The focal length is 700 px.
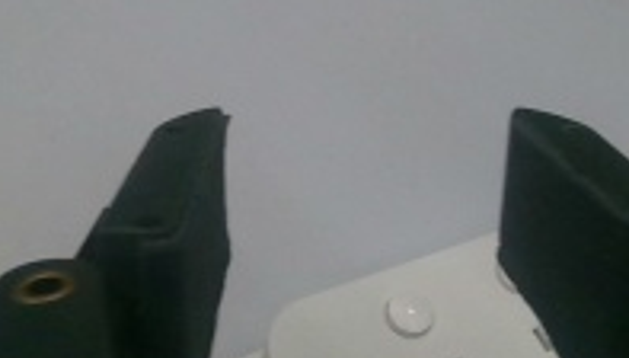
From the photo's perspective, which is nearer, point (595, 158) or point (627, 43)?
point (595, 158)

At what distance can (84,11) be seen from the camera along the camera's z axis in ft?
1.052

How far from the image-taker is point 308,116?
11.77 inches

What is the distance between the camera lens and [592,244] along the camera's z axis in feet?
0.265

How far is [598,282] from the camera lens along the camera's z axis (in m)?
0.080

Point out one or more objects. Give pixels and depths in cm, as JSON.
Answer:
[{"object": "small round button", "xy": [403, 314], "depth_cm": 21.3}]

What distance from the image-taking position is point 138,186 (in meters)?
0.081

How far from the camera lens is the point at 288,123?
29.5 centimetres

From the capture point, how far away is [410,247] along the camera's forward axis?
0.266 metres

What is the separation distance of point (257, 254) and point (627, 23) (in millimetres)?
247

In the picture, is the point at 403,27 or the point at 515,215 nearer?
the point at 515,215

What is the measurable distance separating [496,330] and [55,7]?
0.242 m

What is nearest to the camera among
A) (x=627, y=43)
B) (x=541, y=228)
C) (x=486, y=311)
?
(x=541, y=228)

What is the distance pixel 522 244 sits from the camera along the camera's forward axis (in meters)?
0.098

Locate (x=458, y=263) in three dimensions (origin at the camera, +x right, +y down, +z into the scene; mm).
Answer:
(46, 27, 229)

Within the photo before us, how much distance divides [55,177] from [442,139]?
16.0 centimetres

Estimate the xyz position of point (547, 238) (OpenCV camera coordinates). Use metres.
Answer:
(0.030, 0.007, 0.091)

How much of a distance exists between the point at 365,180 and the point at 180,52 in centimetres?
10.5
